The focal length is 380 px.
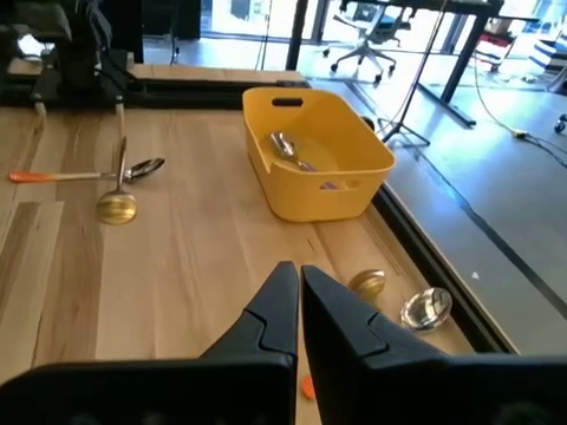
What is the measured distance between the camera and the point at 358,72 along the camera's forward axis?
3407 mm

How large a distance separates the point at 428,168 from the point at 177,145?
2.112m

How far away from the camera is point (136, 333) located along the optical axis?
305 millimetres

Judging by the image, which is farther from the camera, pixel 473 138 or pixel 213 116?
pixel 473 138

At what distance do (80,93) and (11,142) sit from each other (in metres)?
0.128

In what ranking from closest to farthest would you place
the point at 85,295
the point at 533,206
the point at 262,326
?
the point at 262,326
the point at 85,295
the point at 533,206

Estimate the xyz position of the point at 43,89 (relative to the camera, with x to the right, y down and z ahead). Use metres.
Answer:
(-0.349, -0.179, 0.538)

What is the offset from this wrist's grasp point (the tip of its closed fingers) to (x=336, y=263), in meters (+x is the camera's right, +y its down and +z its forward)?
(0.048, 0.035, 0.294)

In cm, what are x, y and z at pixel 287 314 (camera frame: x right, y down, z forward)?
(0.1, 1.9, 7.3)

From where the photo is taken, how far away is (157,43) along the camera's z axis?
3100 mm

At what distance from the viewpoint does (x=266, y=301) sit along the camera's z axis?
0.078 meters

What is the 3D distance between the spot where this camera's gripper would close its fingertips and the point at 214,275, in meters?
0.268

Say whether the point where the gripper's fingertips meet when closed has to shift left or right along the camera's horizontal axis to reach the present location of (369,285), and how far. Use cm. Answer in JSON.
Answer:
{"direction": "right", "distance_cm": 7.3}

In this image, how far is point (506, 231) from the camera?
6.518 feet

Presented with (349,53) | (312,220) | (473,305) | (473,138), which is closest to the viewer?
(473,305)

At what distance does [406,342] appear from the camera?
0.210 feet

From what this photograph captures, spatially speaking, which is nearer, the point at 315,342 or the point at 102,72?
the point at 315,342

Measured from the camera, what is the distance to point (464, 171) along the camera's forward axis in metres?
2.405

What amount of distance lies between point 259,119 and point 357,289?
0.934ft

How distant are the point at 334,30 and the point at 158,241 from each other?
3555mm

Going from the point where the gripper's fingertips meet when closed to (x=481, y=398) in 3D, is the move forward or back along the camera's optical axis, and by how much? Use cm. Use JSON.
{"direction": "back", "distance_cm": 7.3}

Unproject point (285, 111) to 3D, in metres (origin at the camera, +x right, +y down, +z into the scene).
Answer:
(0.002, -0.145, 0.551)

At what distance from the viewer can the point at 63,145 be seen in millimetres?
480

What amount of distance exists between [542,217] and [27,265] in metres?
2.460

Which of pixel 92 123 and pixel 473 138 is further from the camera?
pixel 473 138

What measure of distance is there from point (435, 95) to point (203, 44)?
79.50 inches

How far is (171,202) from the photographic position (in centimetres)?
43.3
